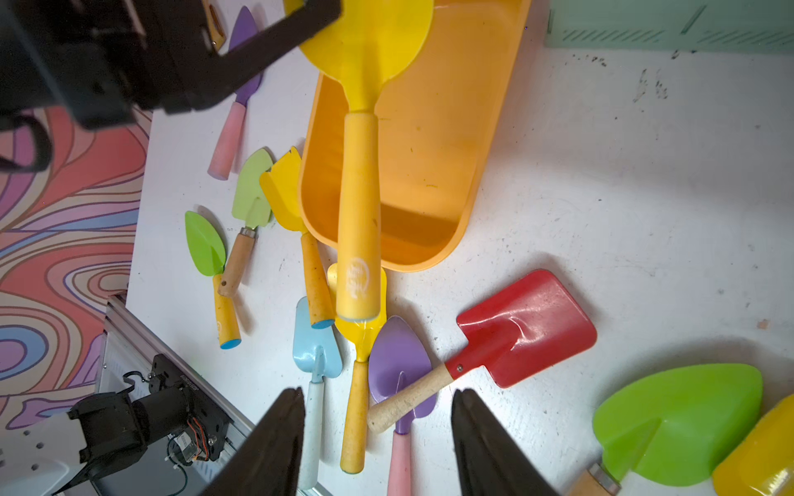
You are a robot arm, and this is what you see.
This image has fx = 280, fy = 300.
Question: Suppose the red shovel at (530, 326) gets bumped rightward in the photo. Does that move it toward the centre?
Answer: No.

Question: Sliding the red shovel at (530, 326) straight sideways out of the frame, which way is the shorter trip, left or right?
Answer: Right.

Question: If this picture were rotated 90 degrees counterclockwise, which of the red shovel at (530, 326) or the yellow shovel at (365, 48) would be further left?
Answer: The yellow shovel.

